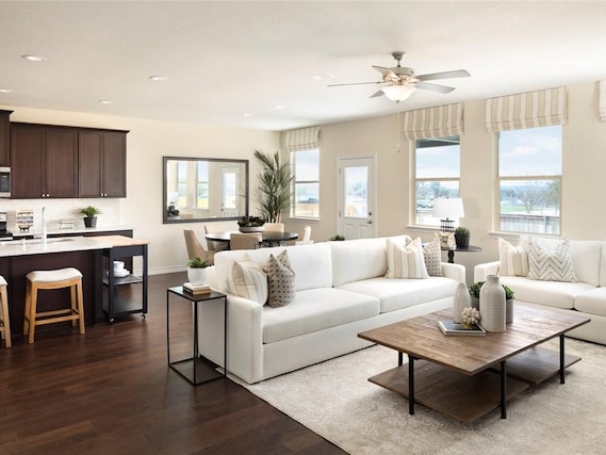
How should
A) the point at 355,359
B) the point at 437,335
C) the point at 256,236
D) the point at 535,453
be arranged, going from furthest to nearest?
1. the point at 256,236
2. the point at 355,359
3. the point at 437,335
4. the point at 535,453

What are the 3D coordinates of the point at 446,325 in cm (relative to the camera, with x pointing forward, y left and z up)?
(330, -102, -69)

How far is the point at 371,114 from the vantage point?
7337 millimetres

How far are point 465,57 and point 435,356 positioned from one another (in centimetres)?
280

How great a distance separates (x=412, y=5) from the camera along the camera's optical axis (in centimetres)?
305

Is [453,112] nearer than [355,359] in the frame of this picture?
No

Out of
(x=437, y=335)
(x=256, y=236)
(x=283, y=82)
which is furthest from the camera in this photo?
(x=256, y=236)

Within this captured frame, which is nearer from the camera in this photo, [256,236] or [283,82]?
[283,82]

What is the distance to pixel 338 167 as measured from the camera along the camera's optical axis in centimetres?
829

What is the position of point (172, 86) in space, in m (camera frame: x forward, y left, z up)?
(5.27, 1.49, 1.60)

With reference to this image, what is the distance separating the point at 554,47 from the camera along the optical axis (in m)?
3.95

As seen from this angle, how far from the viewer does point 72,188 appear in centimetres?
680

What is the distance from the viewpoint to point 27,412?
292 cm

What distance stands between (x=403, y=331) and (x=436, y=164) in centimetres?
422

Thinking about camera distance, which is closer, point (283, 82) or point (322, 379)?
point (322, 379)

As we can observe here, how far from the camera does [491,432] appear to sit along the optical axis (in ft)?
8.85

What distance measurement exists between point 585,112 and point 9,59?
5.95 metres

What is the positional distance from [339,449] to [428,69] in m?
3.62

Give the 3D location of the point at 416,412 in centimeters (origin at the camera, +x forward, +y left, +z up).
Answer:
(294, -72, -117)

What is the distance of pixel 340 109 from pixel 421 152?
4.62ft

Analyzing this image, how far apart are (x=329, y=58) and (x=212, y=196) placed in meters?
4.93

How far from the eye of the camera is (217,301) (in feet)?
11.9

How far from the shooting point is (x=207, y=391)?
3250 mm
